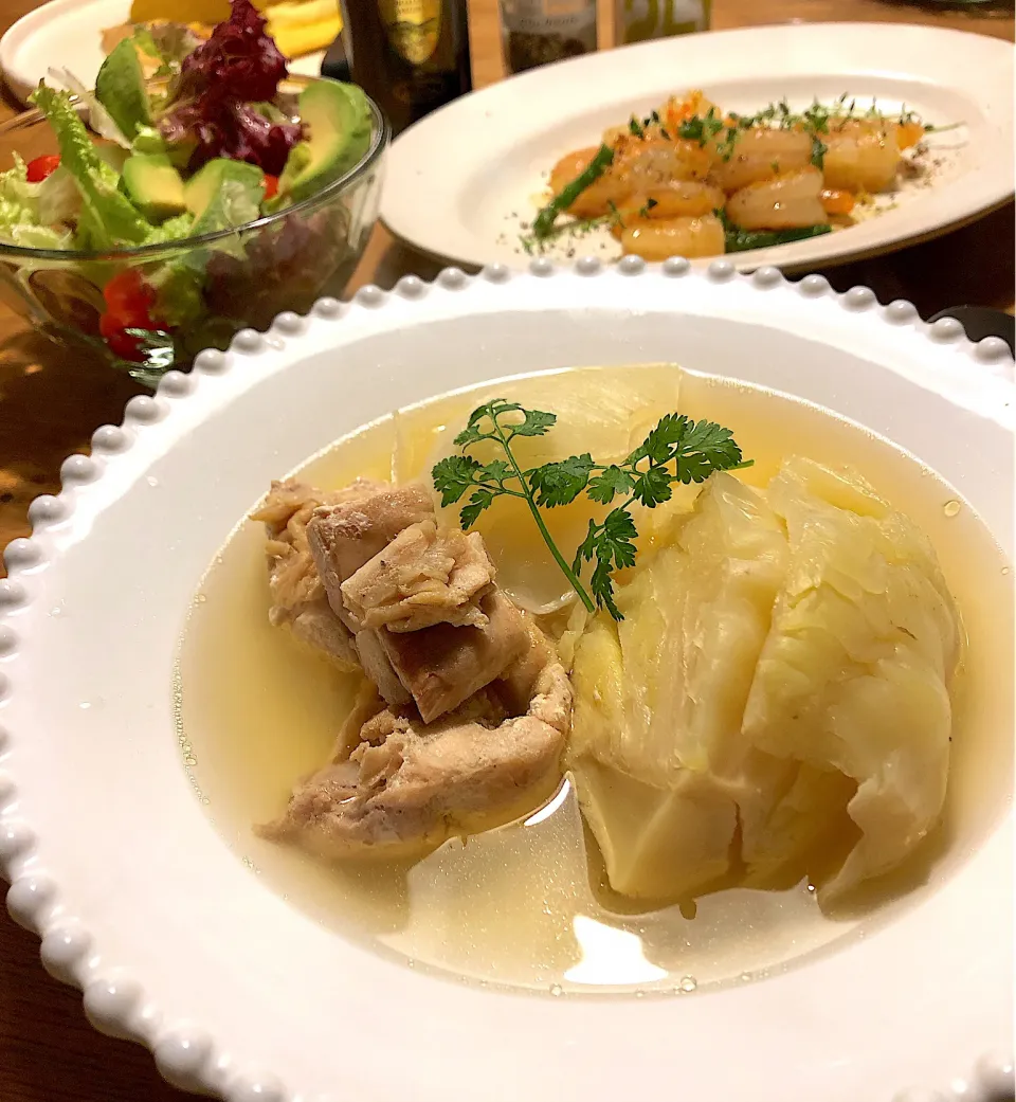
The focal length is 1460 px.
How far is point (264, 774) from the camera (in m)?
0.351
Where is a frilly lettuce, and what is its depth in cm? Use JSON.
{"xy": [91, 178], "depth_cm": 45.0}
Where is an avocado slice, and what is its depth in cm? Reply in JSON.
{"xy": [325, 139], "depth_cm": 48.4}
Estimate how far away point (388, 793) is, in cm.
33.0
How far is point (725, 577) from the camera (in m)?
0.317
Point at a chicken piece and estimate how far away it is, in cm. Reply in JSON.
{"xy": [432, 777], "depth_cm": 33.1}
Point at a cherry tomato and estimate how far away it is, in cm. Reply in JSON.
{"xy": [127, 313], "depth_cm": 43.9}
